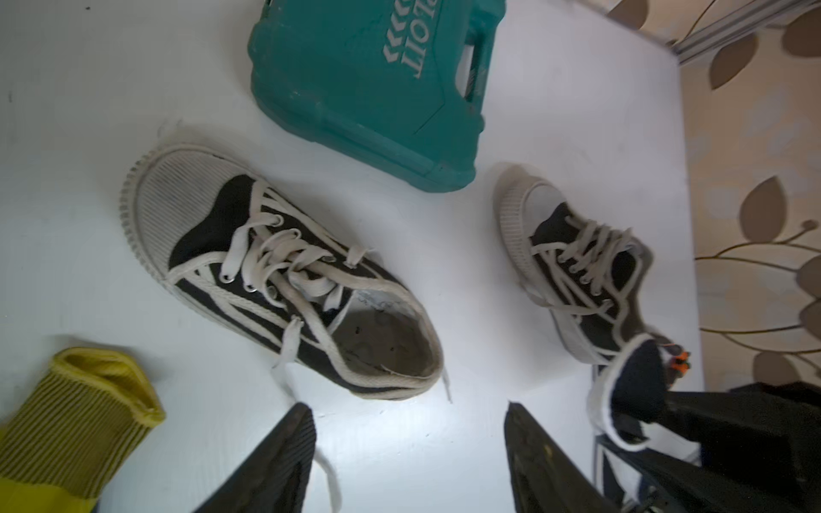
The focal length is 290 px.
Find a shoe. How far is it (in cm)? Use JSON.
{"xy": [220, 239], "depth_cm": 18.0}
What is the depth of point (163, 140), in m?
0.202
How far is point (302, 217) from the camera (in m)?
0.194
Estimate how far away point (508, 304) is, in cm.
33.5
